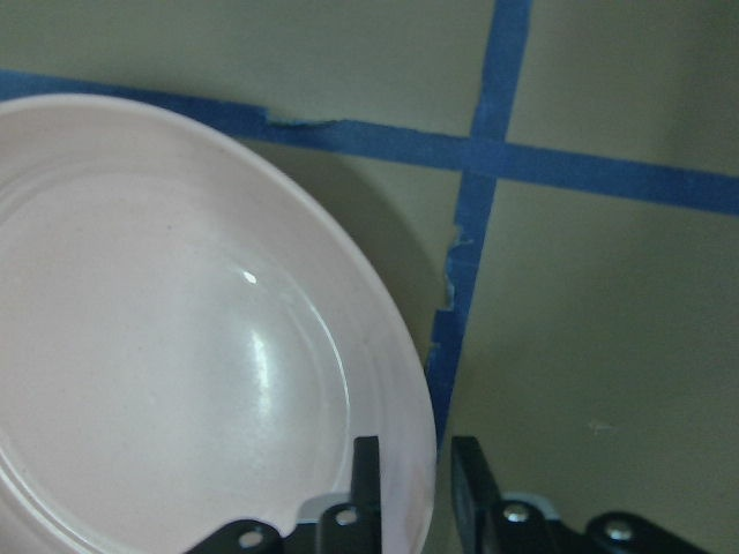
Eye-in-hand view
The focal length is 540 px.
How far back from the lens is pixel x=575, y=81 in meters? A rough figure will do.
About 0.14 metres.

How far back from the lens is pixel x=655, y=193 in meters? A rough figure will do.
Roughly 0.14 metres.

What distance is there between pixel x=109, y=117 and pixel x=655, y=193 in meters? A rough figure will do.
It comes to 0.15 metres.

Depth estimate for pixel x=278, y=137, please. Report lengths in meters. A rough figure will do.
Its depth is about 0.16 metres.

